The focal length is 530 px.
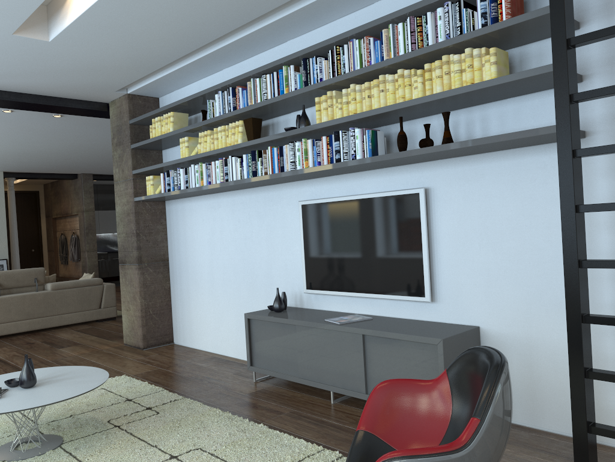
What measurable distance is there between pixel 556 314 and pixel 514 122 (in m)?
1.20

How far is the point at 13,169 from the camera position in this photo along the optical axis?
12004 millimetres

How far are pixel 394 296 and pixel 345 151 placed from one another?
1.13 m

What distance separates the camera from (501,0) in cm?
299

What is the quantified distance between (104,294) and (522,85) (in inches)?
289

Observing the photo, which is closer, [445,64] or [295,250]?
[445,64]

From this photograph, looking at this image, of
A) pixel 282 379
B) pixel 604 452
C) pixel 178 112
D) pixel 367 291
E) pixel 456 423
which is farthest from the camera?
pixel 178 112

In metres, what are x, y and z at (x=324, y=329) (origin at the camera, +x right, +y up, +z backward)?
(0.12, -0.74, -4.00)

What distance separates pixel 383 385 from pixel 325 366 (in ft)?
5.54

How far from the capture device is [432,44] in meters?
3.31

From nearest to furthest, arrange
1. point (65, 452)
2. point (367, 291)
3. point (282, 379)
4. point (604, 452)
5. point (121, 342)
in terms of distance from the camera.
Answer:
point (604, 452) < point (65, 452) < point (367, 291) < point (282, 379) < point (121, 342)

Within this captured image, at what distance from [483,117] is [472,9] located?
66 cm

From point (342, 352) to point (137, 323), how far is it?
10.9 feet

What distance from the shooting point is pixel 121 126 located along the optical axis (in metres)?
6.35

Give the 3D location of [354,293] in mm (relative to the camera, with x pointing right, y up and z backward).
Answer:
(372, -497, -4256)

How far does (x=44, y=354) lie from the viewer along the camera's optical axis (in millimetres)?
6309

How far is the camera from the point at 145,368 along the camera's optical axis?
5.37 meters

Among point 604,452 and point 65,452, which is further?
point 65,452

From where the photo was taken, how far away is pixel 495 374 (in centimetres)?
178

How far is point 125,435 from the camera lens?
3.54 m

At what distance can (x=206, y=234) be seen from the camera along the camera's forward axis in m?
5.87

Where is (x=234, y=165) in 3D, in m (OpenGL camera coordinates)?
(-0.66, 0.59, -4.84)

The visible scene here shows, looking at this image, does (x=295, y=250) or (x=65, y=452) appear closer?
(x=65, y=452)
